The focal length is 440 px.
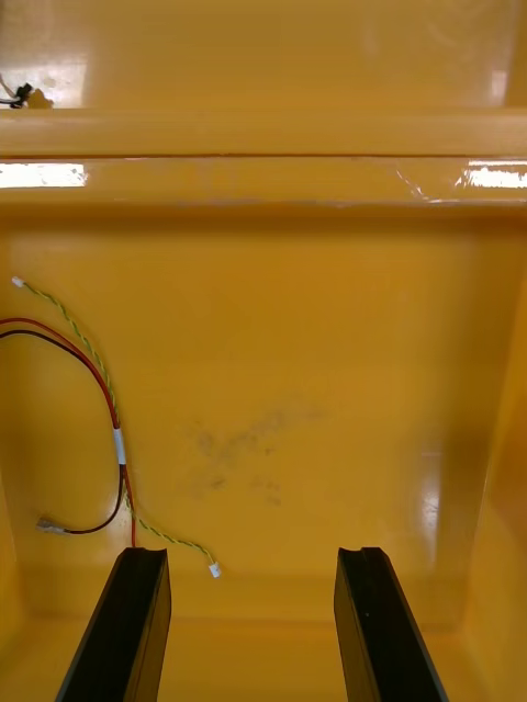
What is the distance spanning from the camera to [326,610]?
0.960 ft

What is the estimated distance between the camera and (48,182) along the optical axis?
0.16m

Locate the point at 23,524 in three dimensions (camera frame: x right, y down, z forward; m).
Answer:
(-0.151, 0.114, 0.280)

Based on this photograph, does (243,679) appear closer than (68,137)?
No

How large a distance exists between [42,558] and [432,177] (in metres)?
0.32

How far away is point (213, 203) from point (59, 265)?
11.5cm

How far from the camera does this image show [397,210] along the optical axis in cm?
16.2

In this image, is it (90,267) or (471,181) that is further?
(90,267)

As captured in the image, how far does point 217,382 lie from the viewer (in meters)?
0.25

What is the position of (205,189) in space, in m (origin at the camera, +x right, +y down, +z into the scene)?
(-0.017, -0.058, 0.155)

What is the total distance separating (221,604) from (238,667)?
0.123ft

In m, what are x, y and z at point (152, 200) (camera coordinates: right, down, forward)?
(-0.037, -0.055, 0.158)

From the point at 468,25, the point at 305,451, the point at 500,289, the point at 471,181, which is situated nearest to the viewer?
the point at 471,181

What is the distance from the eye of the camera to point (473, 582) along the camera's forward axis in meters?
0.28

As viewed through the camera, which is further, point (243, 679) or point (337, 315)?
point (243, 679)

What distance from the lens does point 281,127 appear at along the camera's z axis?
0.15 m

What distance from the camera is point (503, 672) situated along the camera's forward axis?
0.24m

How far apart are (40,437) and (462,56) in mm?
300

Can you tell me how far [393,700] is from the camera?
0.228 ft

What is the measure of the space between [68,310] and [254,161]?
5.52 inches

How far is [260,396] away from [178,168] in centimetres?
13.5

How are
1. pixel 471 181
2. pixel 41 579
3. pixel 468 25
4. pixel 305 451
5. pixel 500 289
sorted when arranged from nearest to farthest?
pixel 471 181 → pixel 468 25 → pixel 500 289 → pixel 305 451 → pixel 41 579

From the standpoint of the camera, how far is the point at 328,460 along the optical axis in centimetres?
25.9
